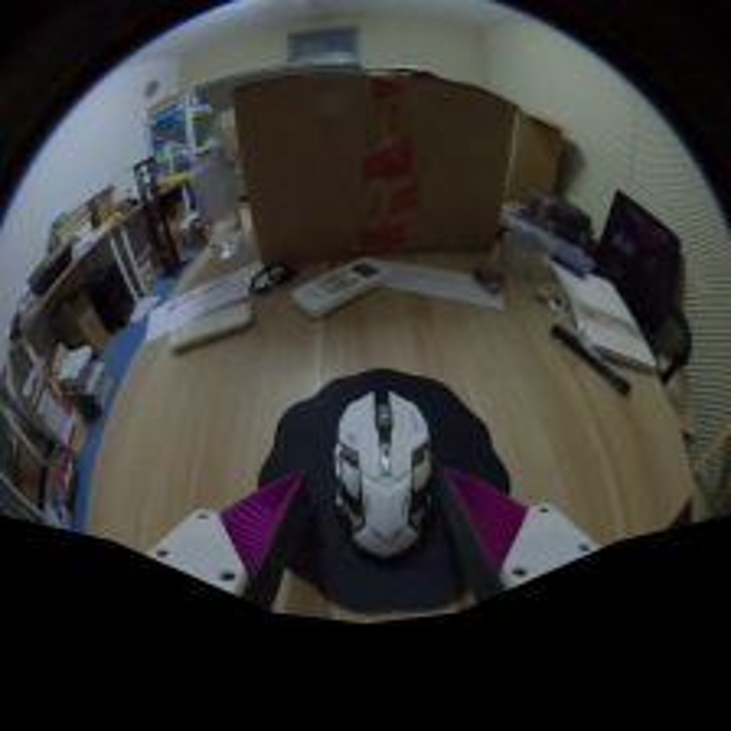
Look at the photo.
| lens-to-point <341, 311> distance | 348 mm |
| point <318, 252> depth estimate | 420 mm |
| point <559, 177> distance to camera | 1446 mm |
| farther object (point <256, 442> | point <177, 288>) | point <177, 288> |
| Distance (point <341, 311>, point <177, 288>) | 321 mm |
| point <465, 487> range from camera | 129 mm |
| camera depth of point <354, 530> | 156 mm |
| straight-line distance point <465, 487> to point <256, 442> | 180 mm |
